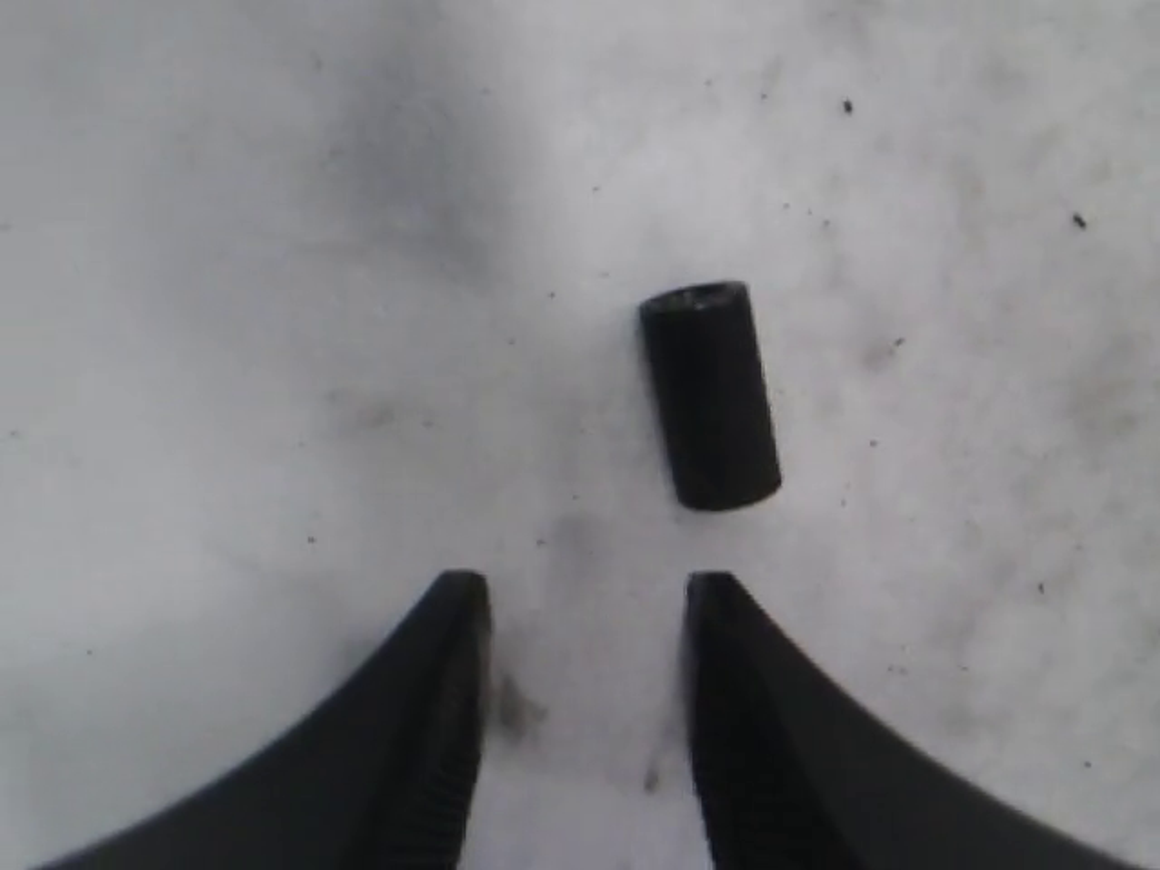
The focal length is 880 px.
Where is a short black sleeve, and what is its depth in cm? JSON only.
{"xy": [707, 392], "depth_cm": 13.9}
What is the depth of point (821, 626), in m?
0.170
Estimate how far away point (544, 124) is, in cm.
14.1
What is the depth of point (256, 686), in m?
0.150
